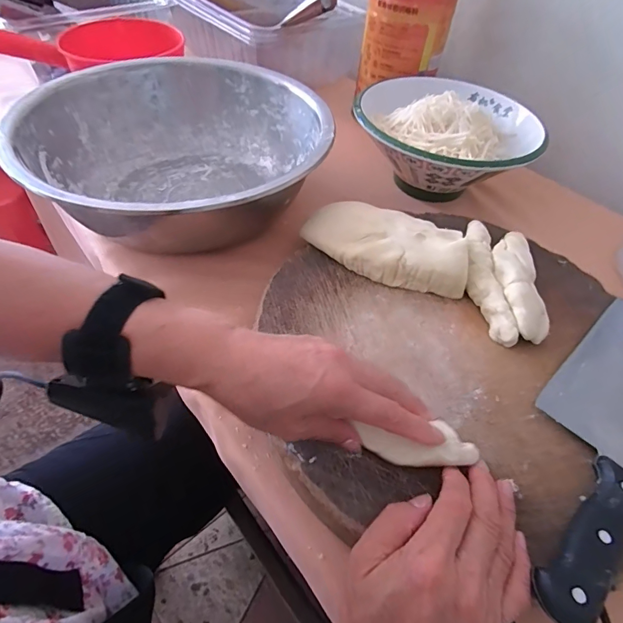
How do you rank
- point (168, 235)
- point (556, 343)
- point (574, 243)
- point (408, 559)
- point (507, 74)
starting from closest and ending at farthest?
point (408, 559)
point (556, 343)
point (168, 235)
point (574, 243)
point (507, 74)

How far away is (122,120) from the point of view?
54.5 centimetres

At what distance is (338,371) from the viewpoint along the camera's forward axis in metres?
0.24

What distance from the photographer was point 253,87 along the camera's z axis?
548mm

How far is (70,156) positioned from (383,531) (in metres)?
0.53

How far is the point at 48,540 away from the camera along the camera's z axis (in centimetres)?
30.0

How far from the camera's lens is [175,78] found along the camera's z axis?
55.4 cm

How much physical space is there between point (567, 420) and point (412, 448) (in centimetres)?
12.8

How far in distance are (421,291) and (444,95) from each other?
11.81 inches

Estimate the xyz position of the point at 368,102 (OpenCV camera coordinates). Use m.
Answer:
(0.076, -0.277, 0.526)

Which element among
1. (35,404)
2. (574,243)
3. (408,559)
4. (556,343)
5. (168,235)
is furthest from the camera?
(35,404)

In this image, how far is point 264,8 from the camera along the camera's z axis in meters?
0.80

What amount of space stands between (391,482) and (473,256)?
0.732 ft

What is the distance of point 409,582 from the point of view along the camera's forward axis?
0.20 m

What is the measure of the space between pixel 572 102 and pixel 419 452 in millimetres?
599

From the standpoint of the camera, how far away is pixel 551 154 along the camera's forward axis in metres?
0.62

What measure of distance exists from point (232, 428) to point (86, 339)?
14.1 centimetres

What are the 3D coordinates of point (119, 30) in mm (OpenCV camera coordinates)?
(-311, -456, 645)

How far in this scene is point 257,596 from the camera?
2.727 ft

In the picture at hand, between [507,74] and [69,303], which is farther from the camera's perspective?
[507,74]

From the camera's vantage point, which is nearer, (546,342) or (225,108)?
(546,342)

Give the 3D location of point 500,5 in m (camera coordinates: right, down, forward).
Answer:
(0.282, -0.458, 0.595)

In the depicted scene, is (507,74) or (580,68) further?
(507,74)
